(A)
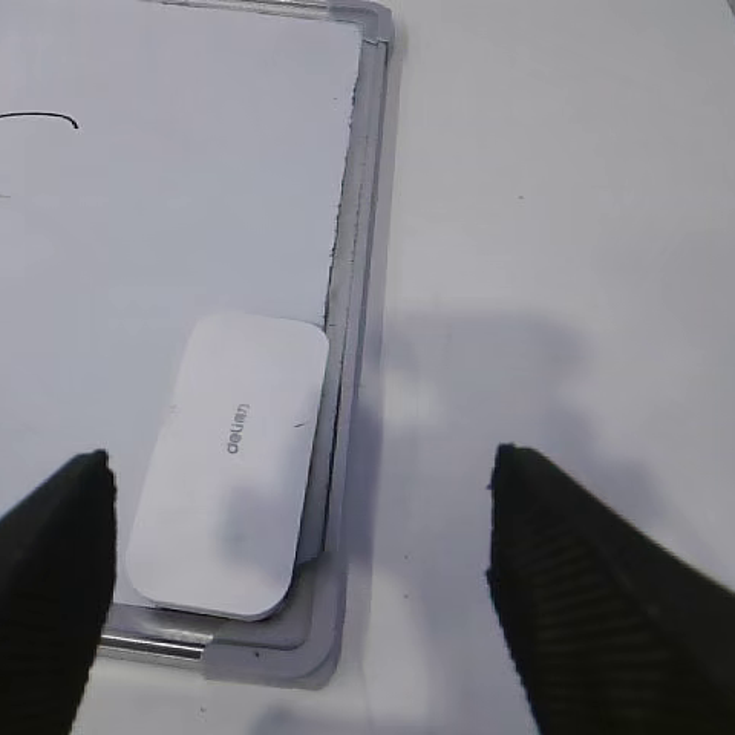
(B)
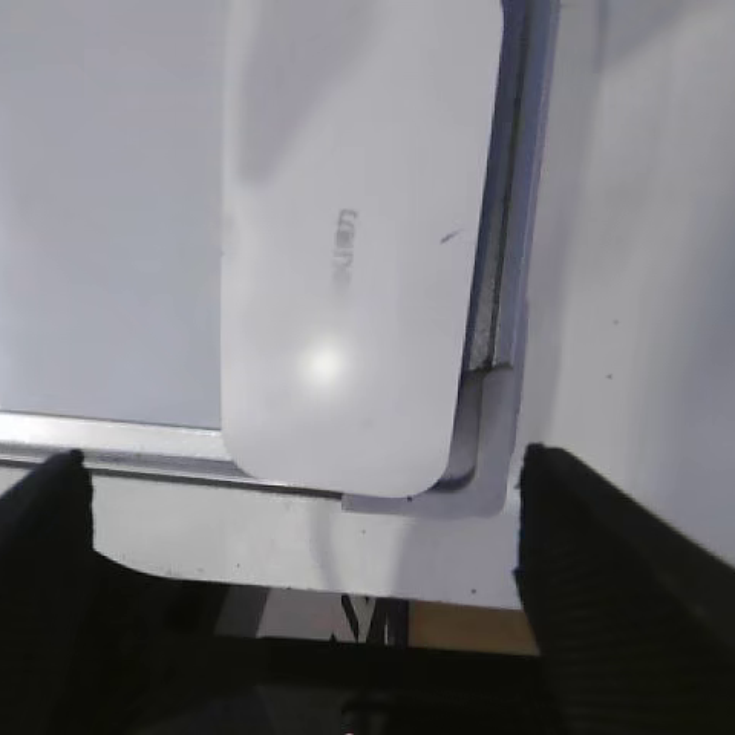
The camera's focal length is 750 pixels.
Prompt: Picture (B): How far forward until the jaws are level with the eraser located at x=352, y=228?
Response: 6.9 cm

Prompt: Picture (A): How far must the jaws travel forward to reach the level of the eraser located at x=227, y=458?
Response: 14.4 cm

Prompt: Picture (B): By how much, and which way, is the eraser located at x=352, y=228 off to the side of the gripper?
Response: 1.3 cm to the right

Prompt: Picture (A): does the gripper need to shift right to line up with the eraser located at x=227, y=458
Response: no

